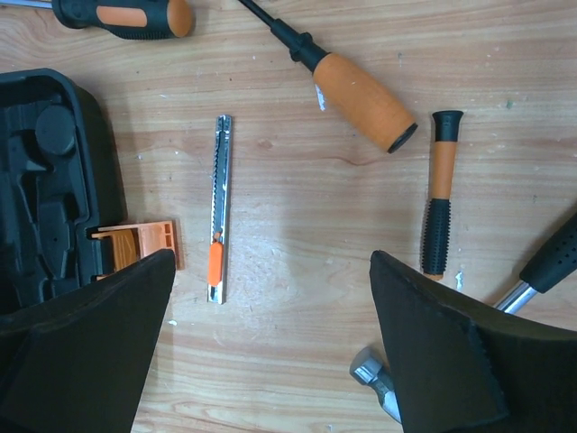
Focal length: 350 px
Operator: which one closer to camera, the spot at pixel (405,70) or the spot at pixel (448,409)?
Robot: the spot at pixel (448,409)
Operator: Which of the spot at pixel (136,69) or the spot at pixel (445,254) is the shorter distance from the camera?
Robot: the spot at pixel (445,254)
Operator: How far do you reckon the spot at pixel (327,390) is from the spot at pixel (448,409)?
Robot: about 16.0 cm
